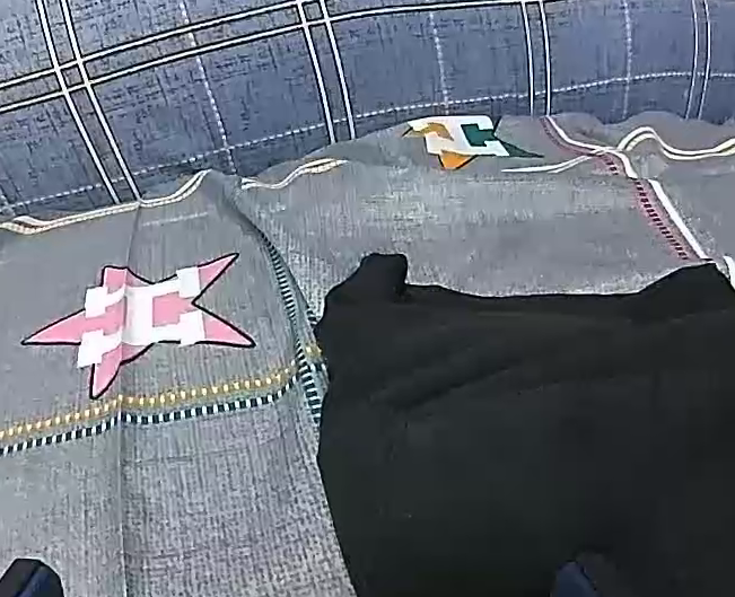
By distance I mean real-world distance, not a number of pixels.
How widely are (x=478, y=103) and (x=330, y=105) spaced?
109mm

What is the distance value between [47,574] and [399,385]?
0.116m

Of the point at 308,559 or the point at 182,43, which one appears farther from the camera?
the point at 182,43

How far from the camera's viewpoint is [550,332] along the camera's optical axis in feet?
0.674

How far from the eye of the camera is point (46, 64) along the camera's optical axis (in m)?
0.387

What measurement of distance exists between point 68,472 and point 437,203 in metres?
0.218

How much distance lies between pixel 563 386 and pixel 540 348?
0.068 feet

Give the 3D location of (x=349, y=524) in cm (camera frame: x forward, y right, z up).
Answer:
(16.7, -0.4, -5.6)

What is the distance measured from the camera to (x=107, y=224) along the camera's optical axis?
382 millimetres

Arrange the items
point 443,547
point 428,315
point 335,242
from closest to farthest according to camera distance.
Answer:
point 443,547, point 428,315, point 335,242

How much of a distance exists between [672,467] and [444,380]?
6.7cm

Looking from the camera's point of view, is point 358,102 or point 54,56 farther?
point 358,102

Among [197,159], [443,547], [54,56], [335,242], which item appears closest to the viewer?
[443,547]

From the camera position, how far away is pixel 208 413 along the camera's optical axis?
24.5 centimetres

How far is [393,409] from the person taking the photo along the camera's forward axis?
0.189m

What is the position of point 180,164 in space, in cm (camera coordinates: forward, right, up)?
(44.7, -12.3, 9.1)

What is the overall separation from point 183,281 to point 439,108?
0.249m

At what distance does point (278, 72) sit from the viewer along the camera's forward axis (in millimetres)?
435

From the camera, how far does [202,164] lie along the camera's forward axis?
1.482ft

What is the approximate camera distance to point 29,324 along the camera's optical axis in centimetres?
29.8

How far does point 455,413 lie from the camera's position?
17.8cm

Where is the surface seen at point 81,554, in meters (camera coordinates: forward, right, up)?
(0.197, -0.090, -0.080)

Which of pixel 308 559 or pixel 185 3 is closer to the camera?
pixel 308 559
